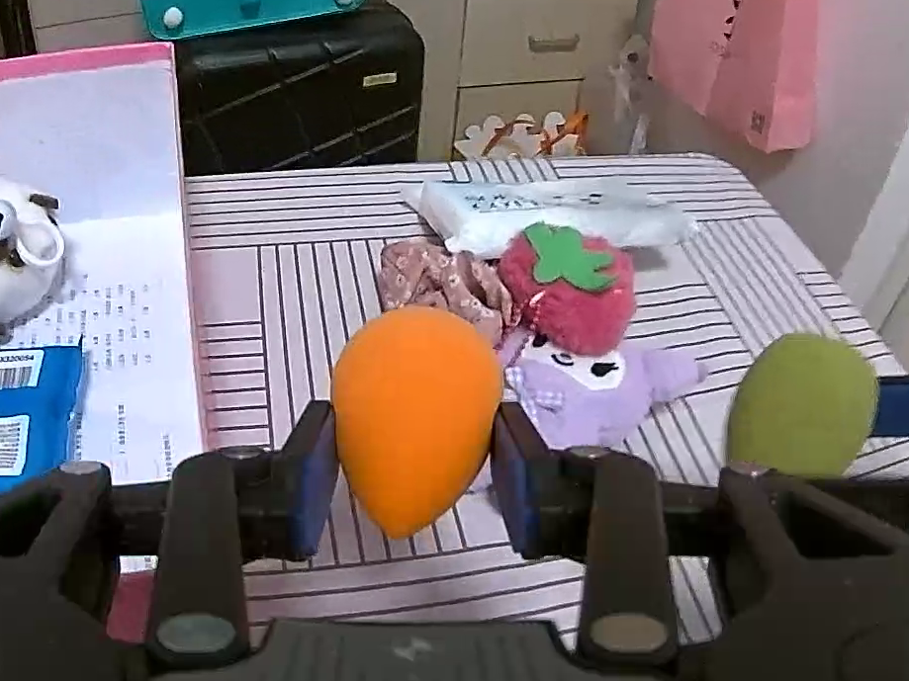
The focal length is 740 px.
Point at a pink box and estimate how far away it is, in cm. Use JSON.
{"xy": [81, 138], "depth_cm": 37.4}
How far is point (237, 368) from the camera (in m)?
0.34
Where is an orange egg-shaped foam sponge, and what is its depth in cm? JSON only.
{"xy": [416, 384], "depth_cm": 14.9}
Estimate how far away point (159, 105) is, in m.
0.38
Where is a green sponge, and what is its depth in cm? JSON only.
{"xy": [801, 415], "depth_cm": 16.5}
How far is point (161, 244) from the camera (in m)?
0.40
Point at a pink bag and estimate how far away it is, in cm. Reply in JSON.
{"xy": [735, 18], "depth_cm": 93.2}
